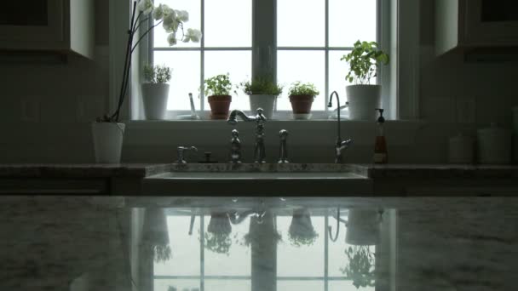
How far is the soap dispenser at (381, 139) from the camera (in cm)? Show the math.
Endpoints: (380, 108), (380, 164)
True size ≈ 26.9 cm
Size in the image = 164 − 108 = 56 px
Focal length ≈ 450 px
Depth = focal length × true size / size in the image = 450 × 26.9 / 56 = 216.2 cm
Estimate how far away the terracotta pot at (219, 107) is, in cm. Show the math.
Endpoints: (219, 94), (219, 119)
True size ≈ 13.4 cm
Size in the image = 119 − 94 = 25 px
Depth = focal length × true size / size in the image = 450 × 13.4 / 25 = 241.2 cm
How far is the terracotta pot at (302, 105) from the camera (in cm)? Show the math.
Endpoints: (289, 99), (314, 99)
True size ≈ 13.4 cm
Size in the image = 314 − 289 = 25 px
Depth = focal length × true size / size in the image = 450 × 13.4 / 25 = 241.2 cm
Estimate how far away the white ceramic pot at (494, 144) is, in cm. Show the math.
Endpoints: (494, 125), (494, 164)
True size ≈ 18.8 cm
Size in the image = 164 − 125 = 39 px
Depth = focal length × true size / size in the image = 450 × 18.8 / 39 = 216.9 cm
